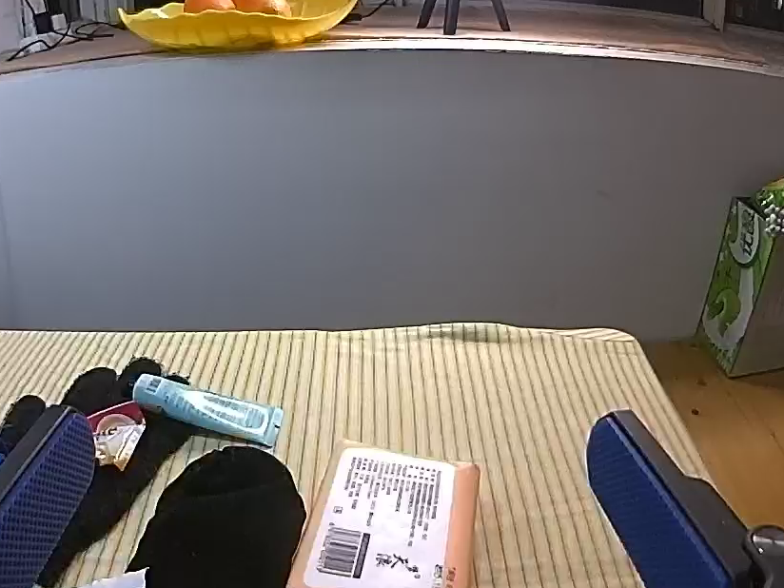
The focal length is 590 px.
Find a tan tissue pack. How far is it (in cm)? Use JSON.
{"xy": [394, 543], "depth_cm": 24.8}
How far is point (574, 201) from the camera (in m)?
0.71
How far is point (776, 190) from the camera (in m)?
0.62
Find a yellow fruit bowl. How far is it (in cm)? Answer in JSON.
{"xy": [237, 22], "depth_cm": 60.5}
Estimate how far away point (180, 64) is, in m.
0.64
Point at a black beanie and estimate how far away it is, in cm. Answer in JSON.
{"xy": [232, 562], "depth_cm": 23.7}
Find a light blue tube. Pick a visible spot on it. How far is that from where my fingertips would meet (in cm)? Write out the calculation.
Where the fingertips would meet: at (344, 401), depth ≈ 12.9 cm
Light blue tube: at (208, 407), depth ≈ 37.0 cm
Forward = object depth − fingertip depth = 37.0 − 12.9 = 24.1 cm
Right of the fingertips ≈ -8.7 cm
Down from the fingertips ≈ 7.4 cm
Total distance = √(forward² + right² + down²) = √(24.1² + (-8.7)² + 7.4²) = 26.7 cm
